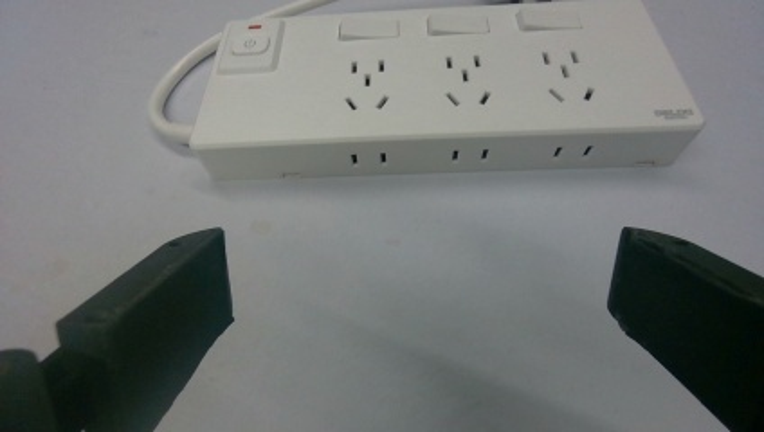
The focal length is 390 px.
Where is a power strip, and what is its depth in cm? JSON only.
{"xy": [451, 85], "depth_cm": 17.3}
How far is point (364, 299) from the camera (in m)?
0.153
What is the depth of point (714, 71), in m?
0.201
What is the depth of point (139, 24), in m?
0.253
